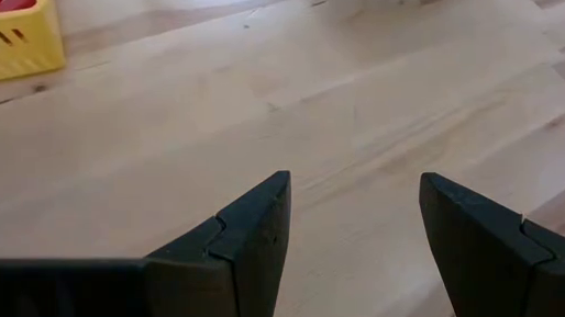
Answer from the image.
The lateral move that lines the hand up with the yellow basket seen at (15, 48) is 0.178 m to the left.
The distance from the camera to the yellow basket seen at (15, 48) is 0.193 m.
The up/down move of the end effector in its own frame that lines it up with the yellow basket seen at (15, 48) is 0.032 m up.
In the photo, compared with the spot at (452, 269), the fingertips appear higher.
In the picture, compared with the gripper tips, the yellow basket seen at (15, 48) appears higher.
